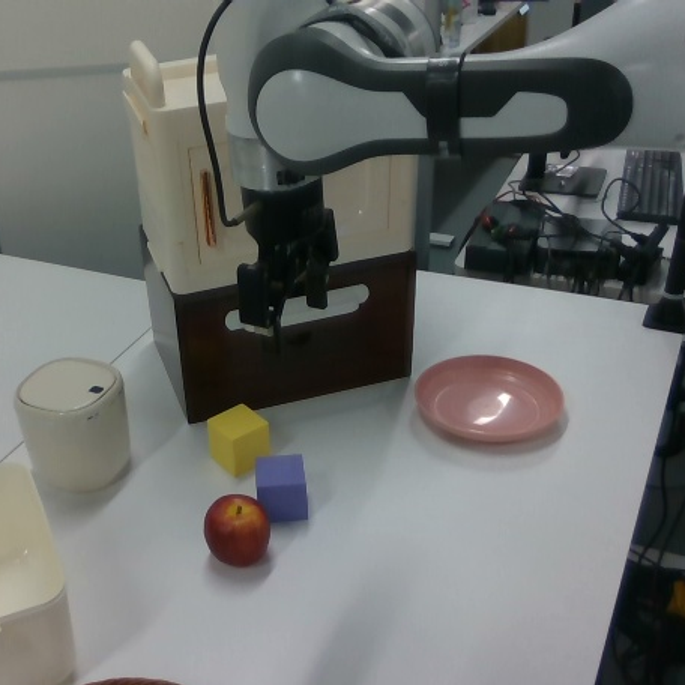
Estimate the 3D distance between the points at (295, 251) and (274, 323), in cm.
7.1
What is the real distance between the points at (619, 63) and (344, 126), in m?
0.177
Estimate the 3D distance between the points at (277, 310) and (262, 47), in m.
0.243
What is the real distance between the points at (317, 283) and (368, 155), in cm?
29.3
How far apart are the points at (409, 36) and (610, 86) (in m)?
0.178
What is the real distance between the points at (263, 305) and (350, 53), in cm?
26.6
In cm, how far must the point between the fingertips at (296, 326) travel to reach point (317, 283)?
5.2
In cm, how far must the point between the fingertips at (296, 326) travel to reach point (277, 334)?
5.5
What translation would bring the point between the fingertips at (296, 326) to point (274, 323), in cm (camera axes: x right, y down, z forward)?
-2.7, -0.1, -5.4
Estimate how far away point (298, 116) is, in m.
0.645
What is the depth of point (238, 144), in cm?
79.5
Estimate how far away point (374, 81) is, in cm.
62.0
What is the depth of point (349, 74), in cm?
62.6
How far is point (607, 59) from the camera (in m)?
0.571
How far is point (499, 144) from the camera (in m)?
0.612
